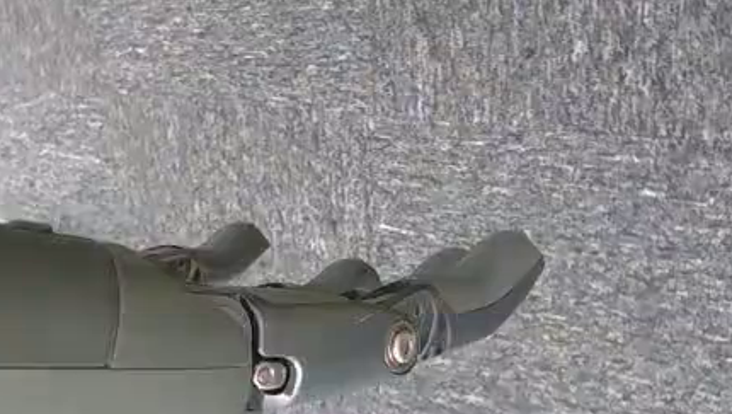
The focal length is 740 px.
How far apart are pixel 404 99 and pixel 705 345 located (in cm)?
34.2

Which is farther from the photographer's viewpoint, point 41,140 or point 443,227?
point 41,140

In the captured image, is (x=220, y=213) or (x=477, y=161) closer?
(x=477, y=161)

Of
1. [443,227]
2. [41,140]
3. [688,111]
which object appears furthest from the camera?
[41,140]

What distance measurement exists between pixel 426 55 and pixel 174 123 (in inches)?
15.49

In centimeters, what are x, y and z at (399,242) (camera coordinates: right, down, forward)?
(3.4, 3.6, 78.1)

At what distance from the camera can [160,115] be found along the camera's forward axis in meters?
0.954

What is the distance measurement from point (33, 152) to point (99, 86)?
0.241m

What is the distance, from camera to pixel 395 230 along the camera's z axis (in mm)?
779

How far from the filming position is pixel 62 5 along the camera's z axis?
3.343 feet

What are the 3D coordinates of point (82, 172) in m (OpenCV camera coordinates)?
(-0.430, -0.052, 1.098)

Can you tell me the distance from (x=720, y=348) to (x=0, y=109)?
110.4 centimetres

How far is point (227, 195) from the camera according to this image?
920 mm

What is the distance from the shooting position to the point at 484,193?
704 millimetres

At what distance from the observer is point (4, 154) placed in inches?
48.42

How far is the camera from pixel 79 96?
105.4 cm

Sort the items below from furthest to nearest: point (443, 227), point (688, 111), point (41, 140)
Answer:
point (41, 140) → point (443, 227) → point (688, 111)

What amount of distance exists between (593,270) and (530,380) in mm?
138

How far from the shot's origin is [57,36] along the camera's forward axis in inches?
41.16

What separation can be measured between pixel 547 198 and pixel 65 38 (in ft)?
2.425

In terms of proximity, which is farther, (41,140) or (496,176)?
(41,140)

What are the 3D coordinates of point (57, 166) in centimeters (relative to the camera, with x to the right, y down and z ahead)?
(-48.7, -6.5, 113.7)

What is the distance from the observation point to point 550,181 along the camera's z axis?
0.660 metres
